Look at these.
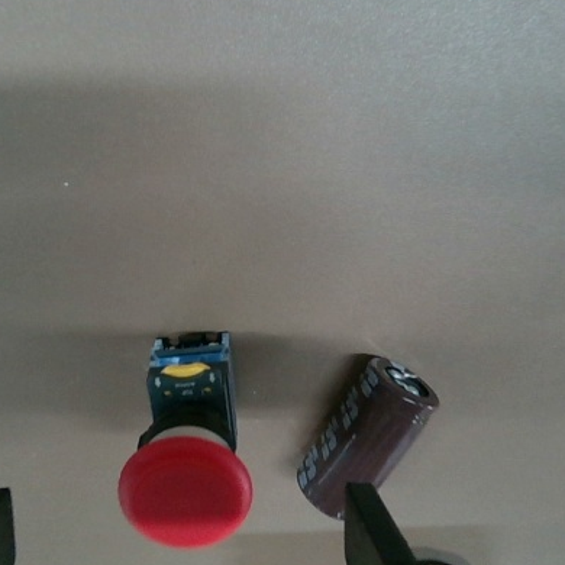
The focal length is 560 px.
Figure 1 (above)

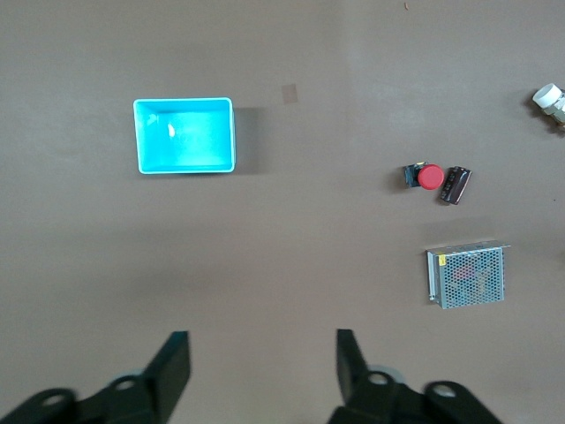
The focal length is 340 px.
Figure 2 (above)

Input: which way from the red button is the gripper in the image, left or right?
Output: left
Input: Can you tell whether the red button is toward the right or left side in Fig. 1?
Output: left
